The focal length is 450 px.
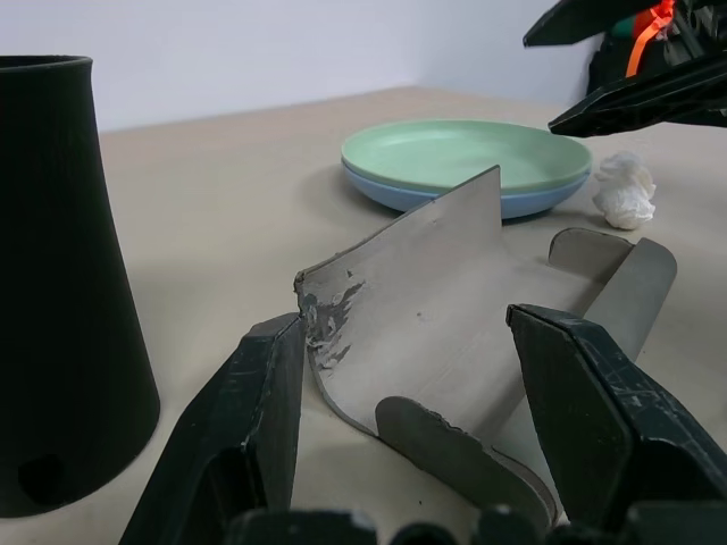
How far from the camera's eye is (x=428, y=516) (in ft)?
0.41

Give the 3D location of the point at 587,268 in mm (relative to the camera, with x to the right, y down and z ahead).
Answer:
(116, -4, 227)

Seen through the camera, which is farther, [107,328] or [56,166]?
[107,328]

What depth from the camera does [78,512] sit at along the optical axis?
129mm

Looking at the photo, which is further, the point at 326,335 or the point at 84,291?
the point at 326,335

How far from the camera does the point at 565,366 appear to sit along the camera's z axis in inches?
3.03

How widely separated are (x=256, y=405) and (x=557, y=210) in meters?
0.30

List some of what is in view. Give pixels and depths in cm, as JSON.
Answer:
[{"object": "light blue plate", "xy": [535, 204], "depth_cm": 28.7}]

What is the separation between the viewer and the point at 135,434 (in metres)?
0.14

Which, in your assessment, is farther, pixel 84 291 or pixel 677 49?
pixel 677 49

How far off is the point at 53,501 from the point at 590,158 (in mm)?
345

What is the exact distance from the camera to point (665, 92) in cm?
19.5

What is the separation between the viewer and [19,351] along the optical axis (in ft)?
0.35

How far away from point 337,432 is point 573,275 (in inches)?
6.06

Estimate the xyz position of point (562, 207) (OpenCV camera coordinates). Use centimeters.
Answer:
(14.4, -5.0, 31.6)

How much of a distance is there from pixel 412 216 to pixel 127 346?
4.52 inches

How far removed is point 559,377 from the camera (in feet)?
0.26

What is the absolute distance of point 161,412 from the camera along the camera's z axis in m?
0.16
